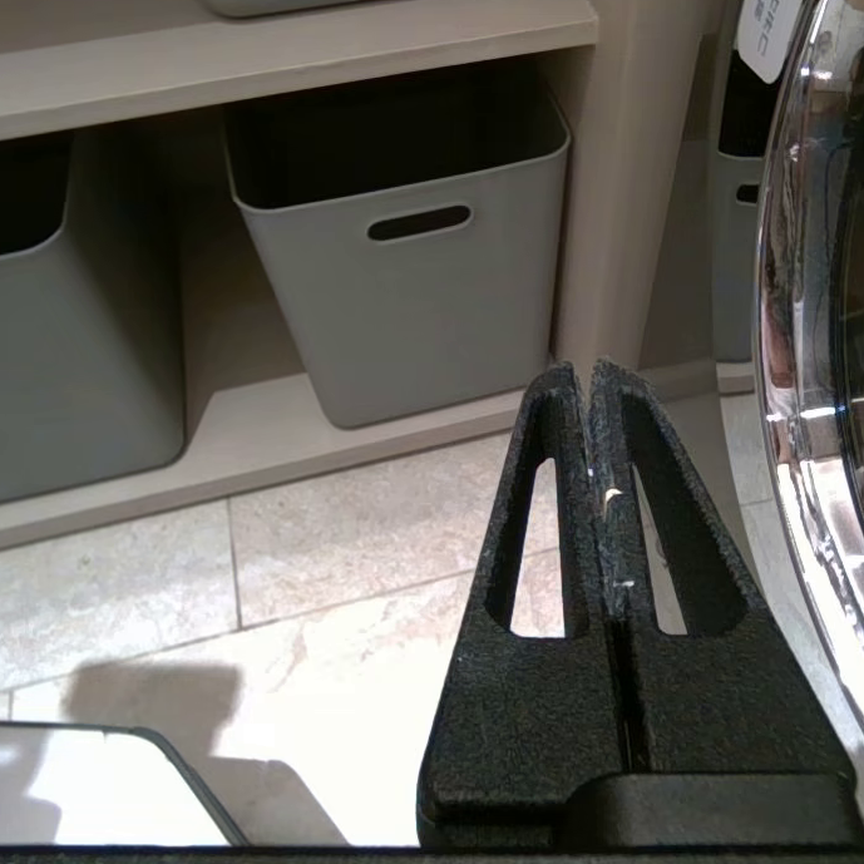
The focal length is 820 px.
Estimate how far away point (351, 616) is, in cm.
73.3
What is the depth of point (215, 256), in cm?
91.4
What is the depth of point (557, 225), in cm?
65.3
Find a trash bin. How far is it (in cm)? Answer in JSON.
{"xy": [406, 147], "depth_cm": 77.5}
